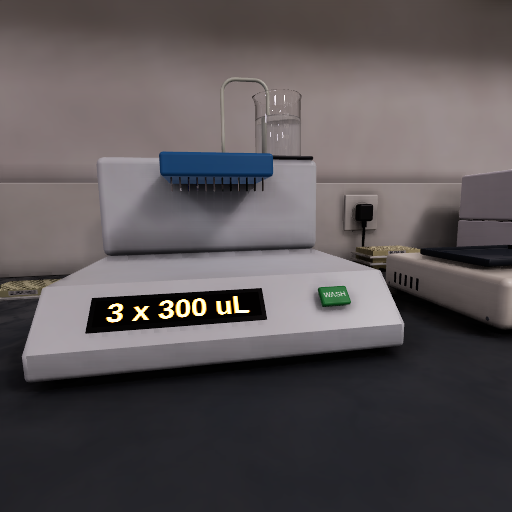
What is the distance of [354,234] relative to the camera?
769 mm

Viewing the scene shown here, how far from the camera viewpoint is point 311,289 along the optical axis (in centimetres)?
28.3

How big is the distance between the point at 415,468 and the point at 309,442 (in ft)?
0.17

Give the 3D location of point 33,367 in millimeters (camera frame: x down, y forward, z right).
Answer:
(78, 223, -157)

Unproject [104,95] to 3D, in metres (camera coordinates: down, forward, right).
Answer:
(-0.343, 0.678, -0.323)

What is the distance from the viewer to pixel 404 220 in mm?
788

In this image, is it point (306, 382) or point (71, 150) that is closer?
point (306, 382)

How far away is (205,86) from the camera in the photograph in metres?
0.71

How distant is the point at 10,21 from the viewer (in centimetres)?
63.0

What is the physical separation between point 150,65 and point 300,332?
69.1 centimetres

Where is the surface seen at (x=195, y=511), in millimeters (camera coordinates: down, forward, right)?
(110, 137, -26)

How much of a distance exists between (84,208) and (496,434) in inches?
27.91

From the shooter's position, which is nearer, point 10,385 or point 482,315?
point 10,385

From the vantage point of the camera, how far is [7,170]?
66.4 cm

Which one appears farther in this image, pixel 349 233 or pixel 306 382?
pixel 349 233

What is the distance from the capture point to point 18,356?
0.948ft

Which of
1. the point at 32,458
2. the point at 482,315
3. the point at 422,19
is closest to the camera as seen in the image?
the point at 32,458

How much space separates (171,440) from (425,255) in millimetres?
421

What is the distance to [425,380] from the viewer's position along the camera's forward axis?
0.24 m

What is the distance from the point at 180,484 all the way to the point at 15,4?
34.95 inches

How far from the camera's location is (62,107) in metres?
0.67

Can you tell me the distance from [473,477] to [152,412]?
179 millimetres

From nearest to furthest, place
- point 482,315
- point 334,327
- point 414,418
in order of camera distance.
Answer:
1. point 414,418
2. point 334,327
3. point 482,315
